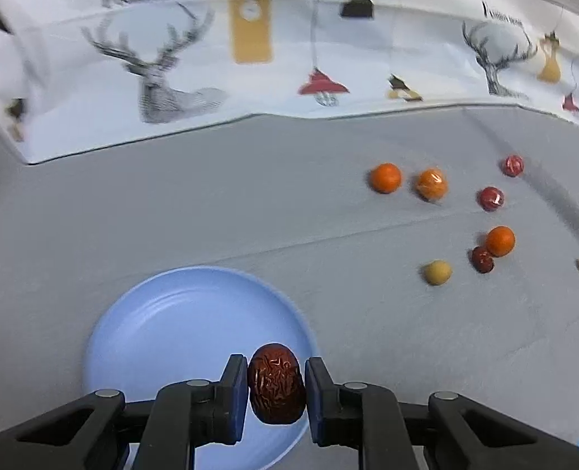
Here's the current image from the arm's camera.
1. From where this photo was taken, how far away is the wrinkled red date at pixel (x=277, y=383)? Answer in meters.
0.125 meters.
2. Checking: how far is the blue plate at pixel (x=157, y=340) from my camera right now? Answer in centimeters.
35.1 centimeters.
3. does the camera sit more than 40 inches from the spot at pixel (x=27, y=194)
No.
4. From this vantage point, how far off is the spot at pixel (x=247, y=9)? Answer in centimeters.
55.6 centimeters.
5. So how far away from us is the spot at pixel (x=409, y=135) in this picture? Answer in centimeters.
58.2 centimeters.
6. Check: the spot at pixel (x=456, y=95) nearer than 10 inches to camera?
No.
